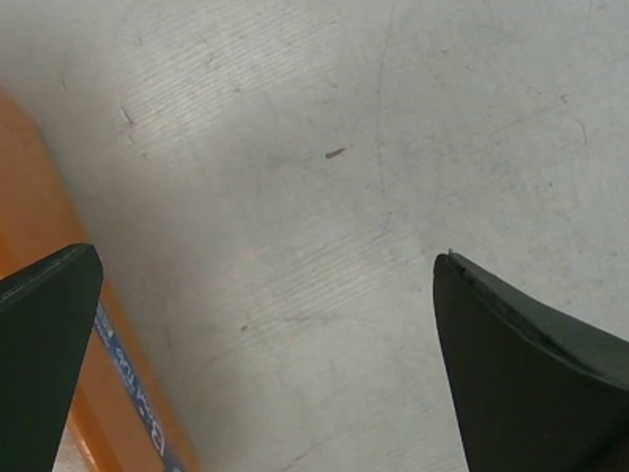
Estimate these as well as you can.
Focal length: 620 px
Which one is deeper in the image, the point at (286,406) or the point at (26,48)?
the point at (286,406)
Need depth of the point at (209,157) from the camera. Roughly is fine.
0.37 m
Quick one: depth of the point at (231,270)? Roughly is fine.
0.39 m
Please report the distance between the lens and the point at (274,74). Roughly is fine.
0.37 m
Distance from the point at (209,157) to the point at (274,74)? Roughly is fine.
0.06 m
From this vantage point, how far off is the point at (331,134)? Roughly is fine.
0.38 m
